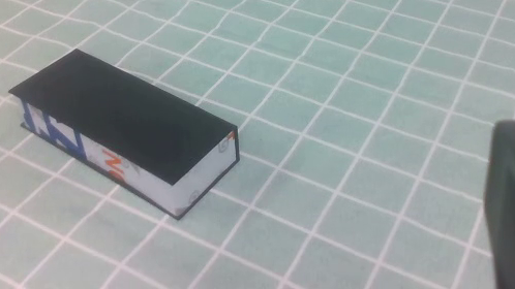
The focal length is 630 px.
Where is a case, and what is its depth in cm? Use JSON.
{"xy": [124, 128], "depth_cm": 45.4}
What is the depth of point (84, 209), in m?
0.443
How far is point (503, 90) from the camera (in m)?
0.543
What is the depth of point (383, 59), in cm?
57.8
